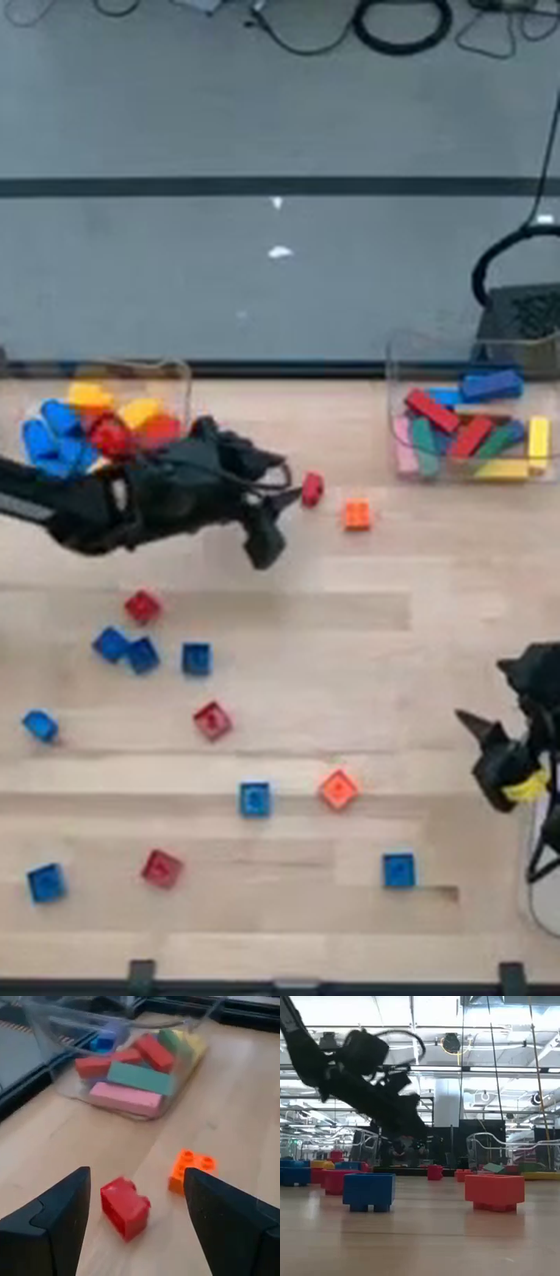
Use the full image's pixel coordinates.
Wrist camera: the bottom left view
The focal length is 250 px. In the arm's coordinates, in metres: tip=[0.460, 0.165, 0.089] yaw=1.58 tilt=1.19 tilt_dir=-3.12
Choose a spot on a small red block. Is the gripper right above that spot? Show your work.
Small red block: pixel (124, 1207)
Spot straight below the gripper: (133, 1266)
Offset right in the picture ≈ -0.006 m
Offset up in the picture ≈ 0.025 m
Picture right, in the arm's axes = (cos(yaw), sin(yaw)) = (cos(1.58), sin(1.58)) = (-0.009, 1.000)
Picture up, in the arm's axes = (-sin(yaw), cos(yaw)) = (-1.000, -0.009)
Move = offset right × picture right + offset up × picture up = -0.006 × (-0.009, 1.000) + 0.025 × (-1.000, -0.009) = (-0.025, -0.006) m
New position = tip + move = (0.460, 0.165) + (-0.025, -0.006) = (0.435, 0.159) m
Length of the move = √((-0.025)² + (-0.006)²) = 0.026 m
Lined up (within 0.02 m)? 0.026 ≥ 0.02, so no
